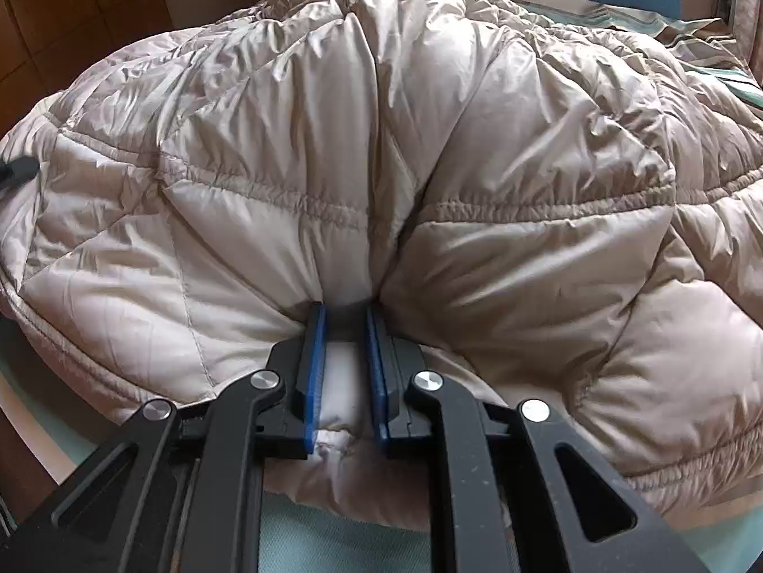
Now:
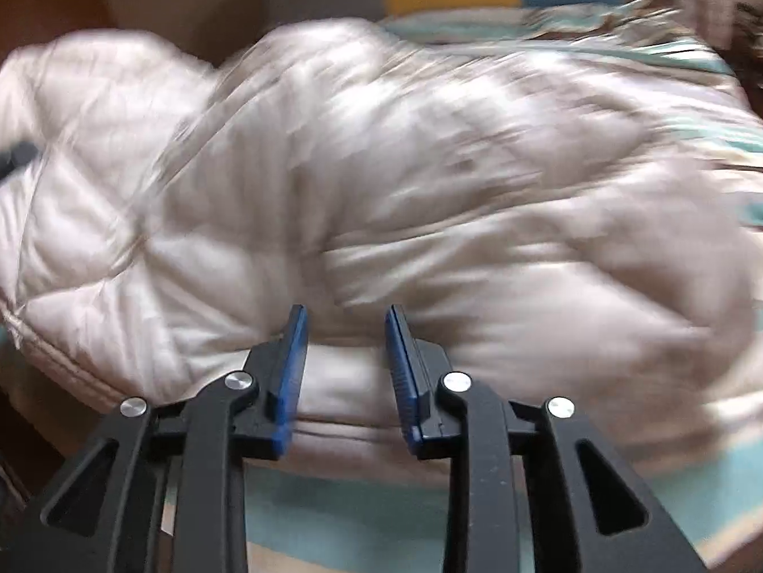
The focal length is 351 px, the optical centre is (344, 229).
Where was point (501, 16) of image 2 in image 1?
[561, 3]
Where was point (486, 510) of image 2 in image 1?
on the gripper
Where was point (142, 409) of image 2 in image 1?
on the gripper
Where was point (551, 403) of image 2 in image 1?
on the gripper
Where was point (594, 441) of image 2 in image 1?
on the gripper
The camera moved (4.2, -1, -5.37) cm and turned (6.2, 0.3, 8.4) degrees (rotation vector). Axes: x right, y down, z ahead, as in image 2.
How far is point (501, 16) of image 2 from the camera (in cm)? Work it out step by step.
Same point in image 1: (561, 3)
Lens distortion: too large to triangulate
Depth ≈ 73.7 cm
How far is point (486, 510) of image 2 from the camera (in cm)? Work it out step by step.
Same point in image 1: it moves with the camera, so can't triangulate
Depth ≈ 4.0 cm
